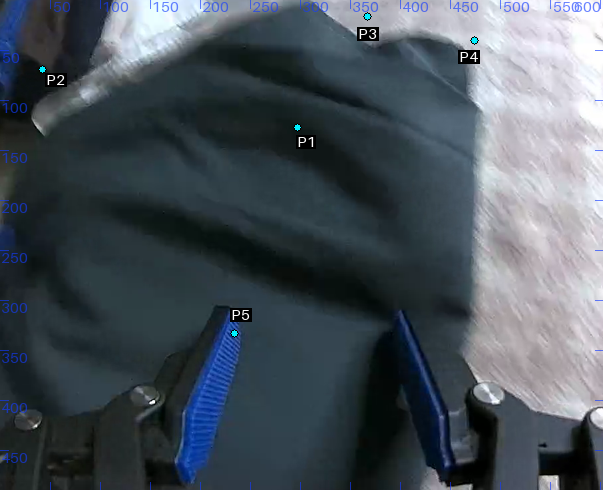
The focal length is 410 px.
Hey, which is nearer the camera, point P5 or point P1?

Point P5.

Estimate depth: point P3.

20.8 centimetres.

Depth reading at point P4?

17.7 centimetres.

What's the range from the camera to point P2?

20.8 centimetres.

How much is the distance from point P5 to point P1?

7.3 centimetres.

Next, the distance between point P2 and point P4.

26.0 centimetres.

